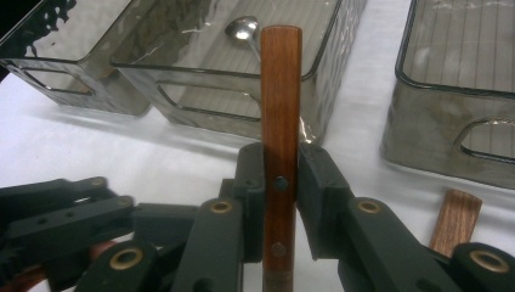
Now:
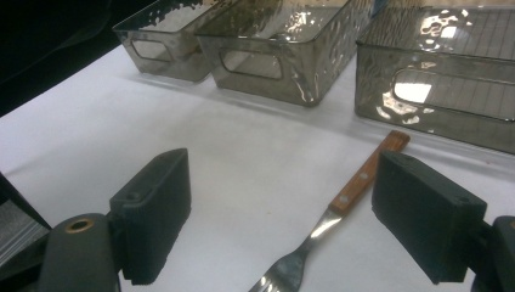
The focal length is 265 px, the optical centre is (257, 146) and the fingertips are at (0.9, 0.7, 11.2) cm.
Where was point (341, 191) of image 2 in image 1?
out of view
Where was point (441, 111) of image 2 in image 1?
out of view
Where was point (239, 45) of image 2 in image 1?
[187, 79]
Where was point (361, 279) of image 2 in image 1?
out of view
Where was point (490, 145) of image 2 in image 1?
out of view
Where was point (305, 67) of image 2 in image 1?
[300, 108]
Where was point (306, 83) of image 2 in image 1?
[304, 125]
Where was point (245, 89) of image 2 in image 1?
[211, 126]
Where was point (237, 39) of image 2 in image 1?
[180, 71]
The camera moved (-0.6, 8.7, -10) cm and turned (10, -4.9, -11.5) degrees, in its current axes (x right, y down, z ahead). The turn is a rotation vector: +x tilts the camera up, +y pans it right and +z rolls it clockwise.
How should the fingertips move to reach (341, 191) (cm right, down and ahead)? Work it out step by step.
Match in image 1: out of view, so can't triangulate
Depth ≈ 20.4 cm
Right of the camera = (x - centre x) × depth / focal length = (341 - 257) × 20.4 / 265 = 6.5 cm
Down from the camera = (y - centre y) × depth / focal length = (191 - 146) × 20.4 / 265 = 3.5 cm
Offset = (right, down, depth) - fingertips = (6.5, 3.5, 20.4) - (0.9, 0.7, 11.2) = (5.6, 2.8, 9.2) cm
If I closed now, would that point be between the fingertips? no
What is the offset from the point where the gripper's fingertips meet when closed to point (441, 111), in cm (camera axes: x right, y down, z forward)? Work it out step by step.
Match in image 1: out of view, so can't triangulate
Depth ≈ 20.6 cm
Right of the camera ≈ 14.5 cm
Down from the camera ≈ -2.7 cm
Offset = (right, down, depth) - fingertips = (14.5, -2.7, 20.6) - (0.9, 0.7, 11.2) = (13.6, -3.4, 9.4) cm
If I closed now, would that point be between the fingertips? no
